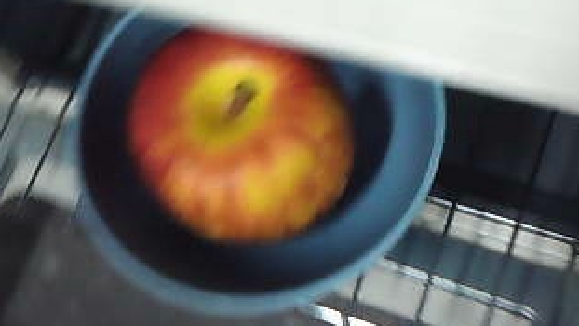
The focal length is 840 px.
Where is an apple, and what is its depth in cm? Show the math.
Position in the image: (241, 142)
Edge pixels: (130, 111), (349, 172)
Size in the image = √((349 - 130)² + (172 - 111)²) = 227 px
True size ≈ 7.0 cm
Depth = focal length × true size / size in the image = 840 × 7.0 / 227 = 25.9 cm
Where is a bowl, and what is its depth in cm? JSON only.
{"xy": [196, 272], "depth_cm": 25.9}
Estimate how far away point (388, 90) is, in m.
0.27
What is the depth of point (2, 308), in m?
0.40
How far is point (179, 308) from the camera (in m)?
0.38
